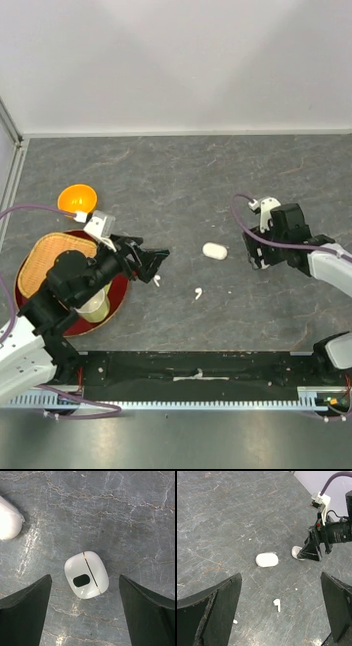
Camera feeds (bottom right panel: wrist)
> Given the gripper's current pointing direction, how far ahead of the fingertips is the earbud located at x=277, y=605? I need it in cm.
Close to 6.0 centimeters.
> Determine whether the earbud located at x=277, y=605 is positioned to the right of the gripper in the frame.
no
